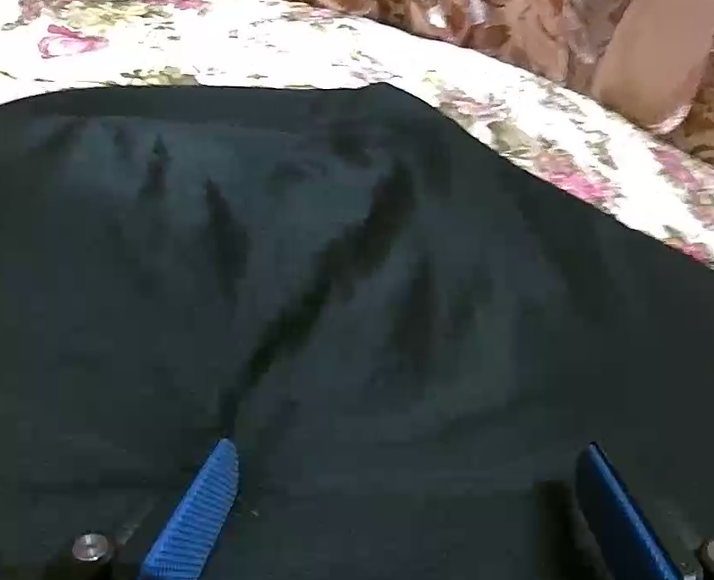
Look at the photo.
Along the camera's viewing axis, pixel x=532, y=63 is 51 centimetres out.
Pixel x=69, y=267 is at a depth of 14 centimetres.
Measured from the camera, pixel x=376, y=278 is 16 centimetres away.
